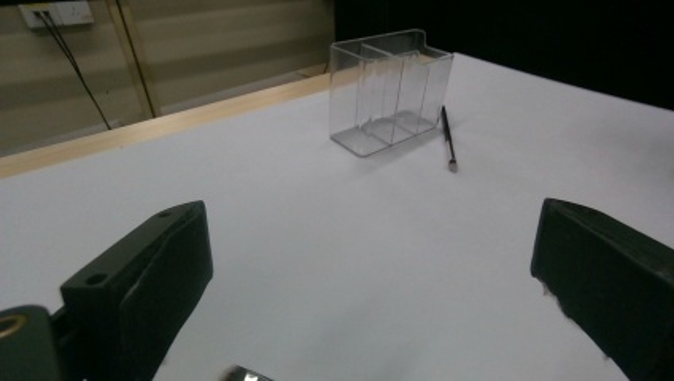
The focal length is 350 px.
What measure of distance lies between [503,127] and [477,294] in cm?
26.9

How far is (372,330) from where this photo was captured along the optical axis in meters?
0.20

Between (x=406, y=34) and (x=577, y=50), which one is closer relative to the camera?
(x=406, y=34)

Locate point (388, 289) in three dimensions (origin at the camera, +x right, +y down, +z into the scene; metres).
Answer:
(0.034, 0.065, 0.229)

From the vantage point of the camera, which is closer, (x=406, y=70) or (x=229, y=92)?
(x=406, y=70)

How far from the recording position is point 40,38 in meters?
1.05

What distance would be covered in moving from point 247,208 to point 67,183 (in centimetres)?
16.9

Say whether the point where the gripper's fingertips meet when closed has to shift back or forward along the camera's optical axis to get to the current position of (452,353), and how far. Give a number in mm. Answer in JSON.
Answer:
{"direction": "forward", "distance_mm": 82}

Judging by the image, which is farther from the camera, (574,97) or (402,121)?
(574,97)

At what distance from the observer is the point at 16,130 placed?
1110 mm

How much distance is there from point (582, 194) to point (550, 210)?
296mm

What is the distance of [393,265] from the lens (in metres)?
0.24

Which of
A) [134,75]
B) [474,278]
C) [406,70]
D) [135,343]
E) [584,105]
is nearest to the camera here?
[135,343]

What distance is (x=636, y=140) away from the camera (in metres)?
0.41

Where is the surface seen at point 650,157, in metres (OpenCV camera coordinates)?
(0.345, -0.037, 0.377)

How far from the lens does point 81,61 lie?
114.9cm

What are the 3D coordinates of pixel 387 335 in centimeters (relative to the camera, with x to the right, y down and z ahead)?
(2.9, 8.5, 20.2)

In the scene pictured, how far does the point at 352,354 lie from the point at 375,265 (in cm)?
6.8

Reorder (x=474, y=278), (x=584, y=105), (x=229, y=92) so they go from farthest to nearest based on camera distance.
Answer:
(x=229, y=92) > (x=584, y=105) > (x=474, y=278)

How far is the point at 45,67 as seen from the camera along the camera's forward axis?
109.0 cm

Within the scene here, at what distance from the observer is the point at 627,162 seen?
368 mm

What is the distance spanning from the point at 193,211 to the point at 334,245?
184mm

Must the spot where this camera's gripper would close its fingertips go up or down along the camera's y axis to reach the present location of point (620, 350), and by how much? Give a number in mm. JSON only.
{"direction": "down", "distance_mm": 24}

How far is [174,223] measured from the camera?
0.247 feet

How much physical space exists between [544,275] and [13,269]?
30.9cm

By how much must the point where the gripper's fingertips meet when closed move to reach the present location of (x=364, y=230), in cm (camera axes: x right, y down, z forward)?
(1.2, 2.4, 15.9)

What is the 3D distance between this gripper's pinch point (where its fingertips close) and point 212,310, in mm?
146
